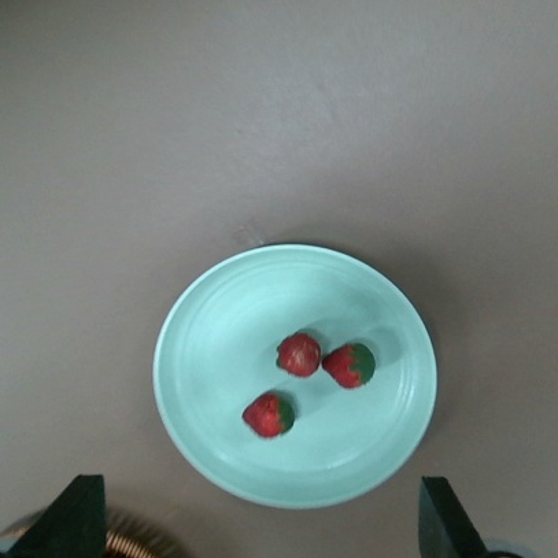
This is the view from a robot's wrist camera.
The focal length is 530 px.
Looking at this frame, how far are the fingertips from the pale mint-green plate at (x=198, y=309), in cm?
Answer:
22.3 centimetres
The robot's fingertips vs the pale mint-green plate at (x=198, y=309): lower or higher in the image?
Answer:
lower
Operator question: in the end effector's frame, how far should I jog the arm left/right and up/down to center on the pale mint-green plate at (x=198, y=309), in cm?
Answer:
left: 6.0 centimetres, then up: 2.8 centimetres
